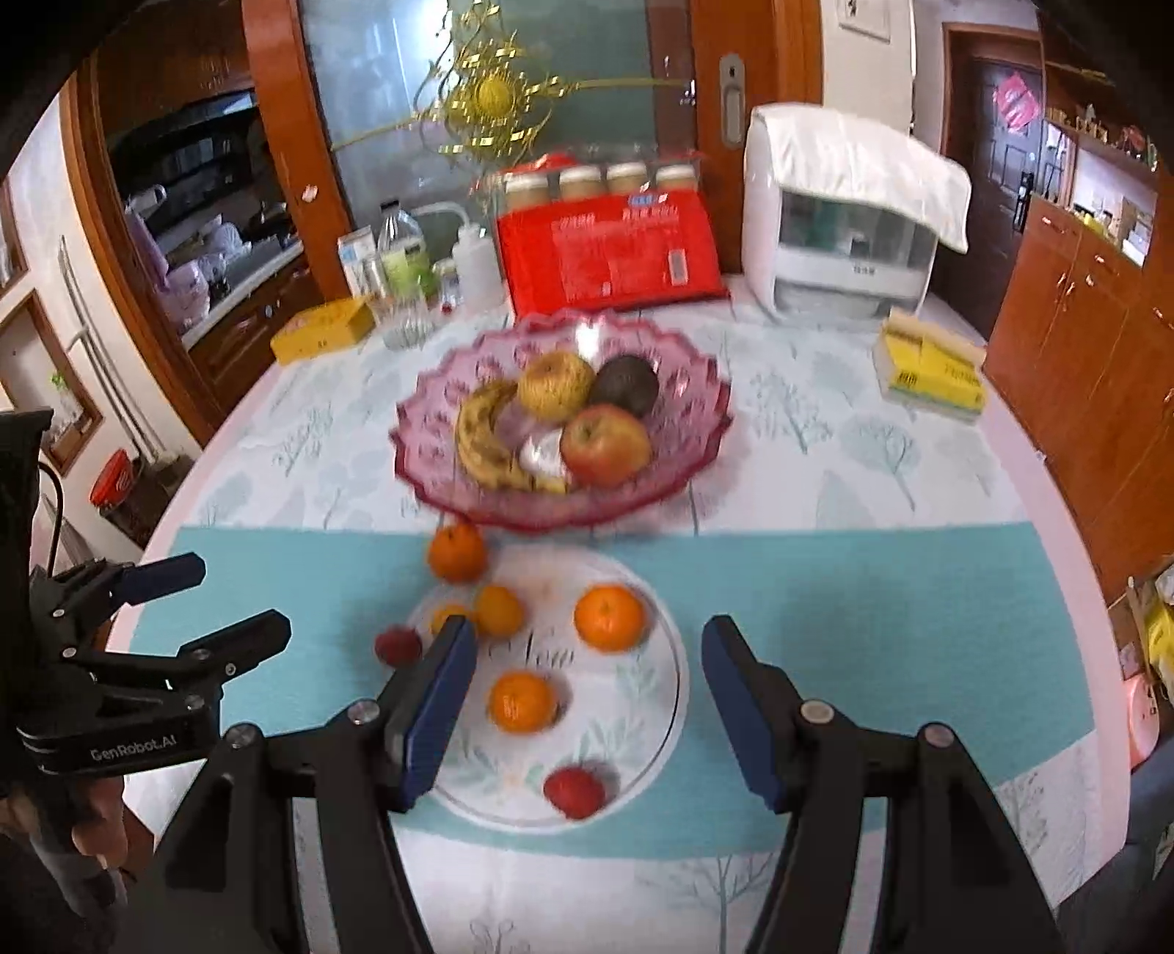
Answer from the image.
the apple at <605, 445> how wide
6.4 centimetres
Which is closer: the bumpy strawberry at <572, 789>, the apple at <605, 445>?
the bumpy strawberry
